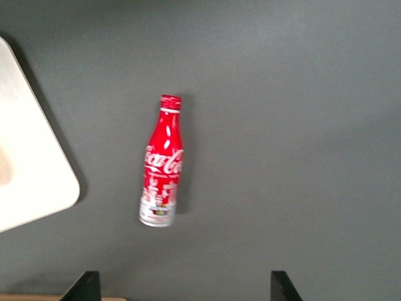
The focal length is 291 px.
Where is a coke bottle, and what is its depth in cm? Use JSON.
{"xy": [161, 162], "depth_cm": 39.5}
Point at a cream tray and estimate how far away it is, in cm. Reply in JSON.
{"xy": [25, 146], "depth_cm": 43.1}
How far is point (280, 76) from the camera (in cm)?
41.6
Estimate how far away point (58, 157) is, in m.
0.436
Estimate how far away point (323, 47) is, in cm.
40.7
